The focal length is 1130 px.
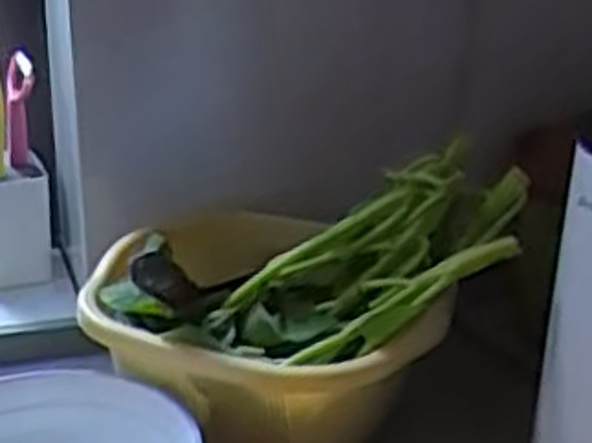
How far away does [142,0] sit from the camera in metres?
0.897

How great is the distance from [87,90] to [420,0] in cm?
30.0

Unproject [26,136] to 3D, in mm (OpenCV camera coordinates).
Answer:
(-239, -76, 989)

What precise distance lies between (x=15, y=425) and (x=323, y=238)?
0.239 m

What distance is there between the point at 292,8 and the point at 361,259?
0.283 metres

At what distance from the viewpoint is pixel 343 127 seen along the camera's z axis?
3.548 feet

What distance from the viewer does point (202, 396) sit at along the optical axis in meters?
0.722

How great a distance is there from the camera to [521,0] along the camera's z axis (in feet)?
3.257

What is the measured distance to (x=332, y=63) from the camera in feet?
3.337

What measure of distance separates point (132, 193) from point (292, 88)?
20.4cm

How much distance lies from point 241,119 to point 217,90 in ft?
0.158

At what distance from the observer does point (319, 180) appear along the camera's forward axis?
113.0cm

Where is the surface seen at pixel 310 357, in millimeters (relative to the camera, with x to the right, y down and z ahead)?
(9, 86, 716)

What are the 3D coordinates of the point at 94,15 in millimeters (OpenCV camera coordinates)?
(-163, -166, 905)

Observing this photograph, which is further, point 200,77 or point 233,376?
point 200,77

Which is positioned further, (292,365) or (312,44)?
(312,44)

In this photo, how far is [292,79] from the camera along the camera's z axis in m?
1.027

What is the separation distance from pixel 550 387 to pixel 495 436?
150 mm

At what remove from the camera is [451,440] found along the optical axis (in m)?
0.894

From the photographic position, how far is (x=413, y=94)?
104.8cm
